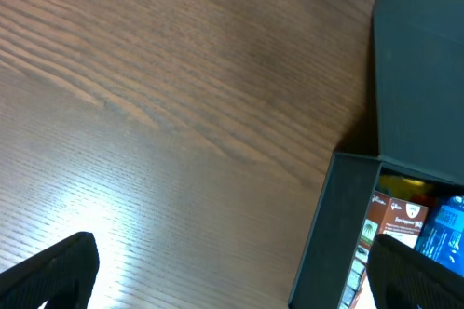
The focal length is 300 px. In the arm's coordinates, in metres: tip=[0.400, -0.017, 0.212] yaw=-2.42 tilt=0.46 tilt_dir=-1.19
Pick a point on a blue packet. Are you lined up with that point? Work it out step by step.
Blue packet: pixel (458, 223)
Where the gripper would land: (193, 169)
Error right in the picture ≈ 0.227 m
Error up in the picture ≈ -0.039 m
Picture right, in the arm's axes = (cos(yaw), sin(yaw)) = (cos(-2.42), sin(-2.42)) = (-0.751, -0.661)
Picture up, in the arm's axes = (-sin(yaw), cos(yaw)) = (0.661, -0.751)
Move = error right × picture right + error up × picture up = 0.227 × (-0.751, -0.661) + (-0.039) × (0.661, -0.751) = (-0.196, -0.121) m
Goal = tip + move = (0.400, -0.017) + (-0.196, -0.121) = (0.204, -0.138) m
Distance to move = √((-0.196)² + (-0.121)²) = 0.230 m
Lined up (within 0.02 m)? 0.230 ≥ 0.02, so no
